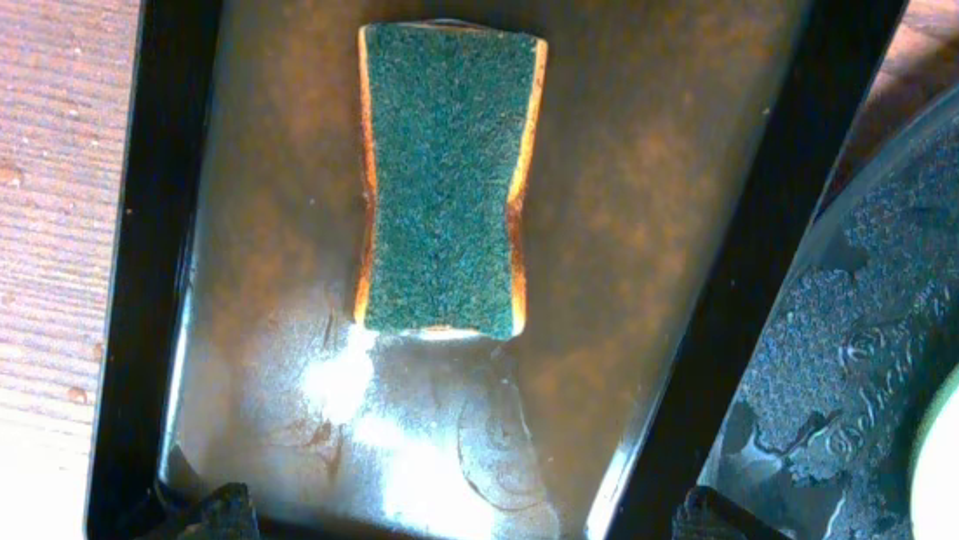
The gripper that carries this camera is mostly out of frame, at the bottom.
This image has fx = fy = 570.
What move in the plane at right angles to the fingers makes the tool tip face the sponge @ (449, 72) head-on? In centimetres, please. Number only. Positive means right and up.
0, 6

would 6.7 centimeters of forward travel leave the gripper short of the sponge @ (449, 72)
Yep

